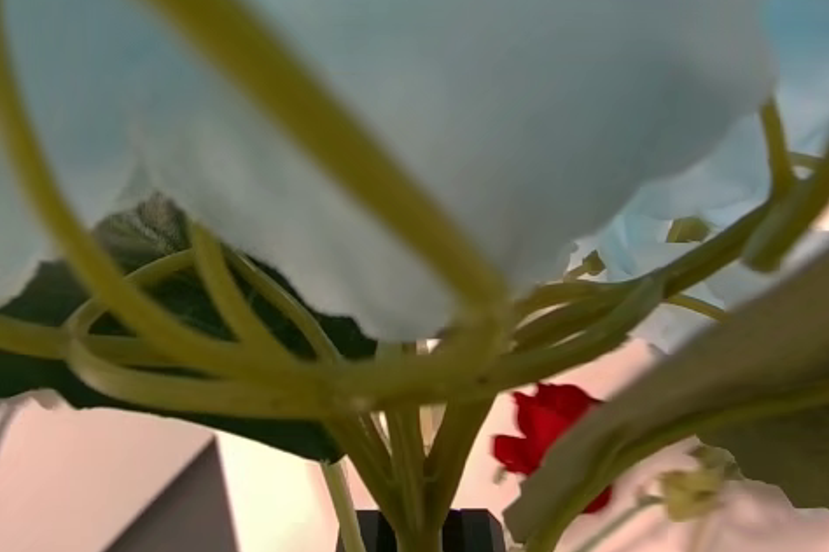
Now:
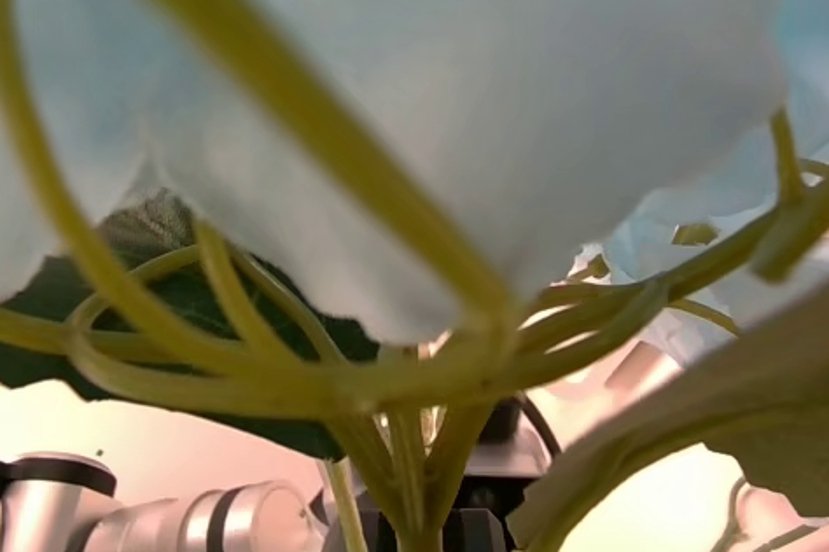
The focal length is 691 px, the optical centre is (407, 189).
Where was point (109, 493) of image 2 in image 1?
out of view
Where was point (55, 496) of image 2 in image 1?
out of view
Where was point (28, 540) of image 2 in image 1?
out of view
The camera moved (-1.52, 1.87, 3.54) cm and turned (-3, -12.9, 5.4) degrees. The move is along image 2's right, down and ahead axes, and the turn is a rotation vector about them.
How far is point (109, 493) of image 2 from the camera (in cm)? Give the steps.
Same point in image 1: out of view, so can't triangulate
Estimated depth ≈ 42.4 cm
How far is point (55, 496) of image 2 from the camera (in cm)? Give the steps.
Same point in image 1: out of view, so can't triangulate
Estimated depth ≈ 39.3 cm
